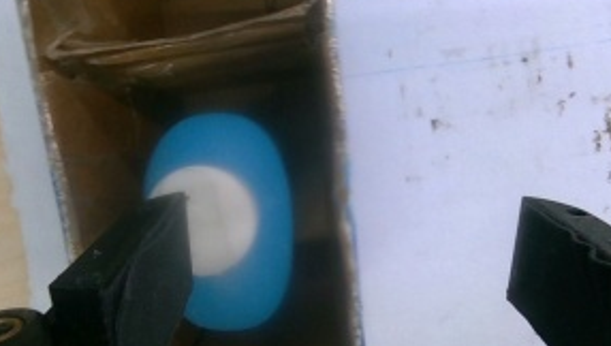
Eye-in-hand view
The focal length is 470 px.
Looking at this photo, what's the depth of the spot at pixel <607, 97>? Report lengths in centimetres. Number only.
32.7
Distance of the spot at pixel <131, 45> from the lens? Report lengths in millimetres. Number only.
171
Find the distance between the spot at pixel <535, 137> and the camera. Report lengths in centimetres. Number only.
32.8
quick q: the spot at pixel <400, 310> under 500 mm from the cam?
yes
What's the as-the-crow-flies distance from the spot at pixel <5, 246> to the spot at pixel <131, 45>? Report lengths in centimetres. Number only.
25.8
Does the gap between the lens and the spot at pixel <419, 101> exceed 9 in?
yes
